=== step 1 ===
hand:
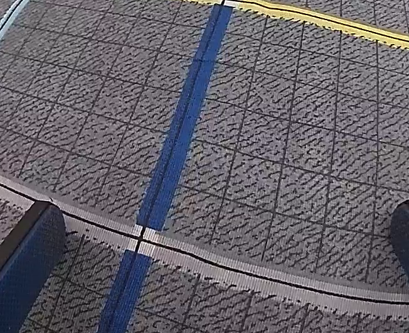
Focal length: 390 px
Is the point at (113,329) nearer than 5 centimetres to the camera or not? no
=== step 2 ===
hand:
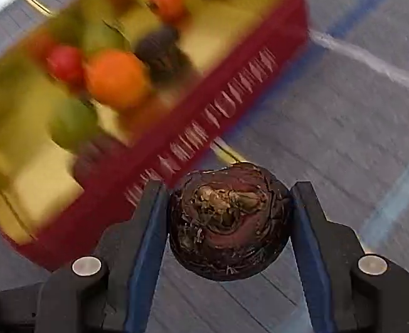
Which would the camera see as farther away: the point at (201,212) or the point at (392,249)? the point at (392,249)
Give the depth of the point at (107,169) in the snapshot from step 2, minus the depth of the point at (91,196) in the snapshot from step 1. 5.3 centimetres
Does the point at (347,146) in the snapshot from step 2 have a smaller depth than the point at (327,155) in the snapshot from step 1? no
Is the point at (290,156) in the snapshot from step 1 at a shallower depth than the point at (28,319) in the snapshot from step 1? no
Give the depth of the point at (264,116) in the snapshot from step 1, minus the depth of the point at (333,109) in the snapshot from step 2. -8.4 centimetres
